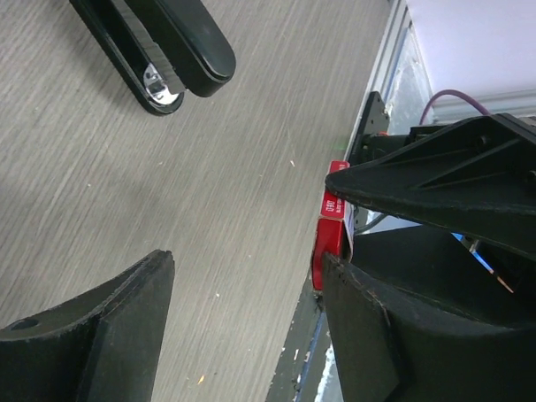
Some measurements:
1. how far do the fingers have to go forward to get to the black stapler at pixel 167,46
About 10.7 centimeters.
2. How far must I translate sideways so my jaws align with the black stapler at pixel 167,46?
Left by 4.2 centimeters.
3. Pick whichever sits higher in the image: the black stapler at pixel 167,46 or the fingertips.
The black stapler at pixel 167,46.
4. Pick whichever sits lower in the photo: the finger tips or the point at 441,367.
The point at 441,367.
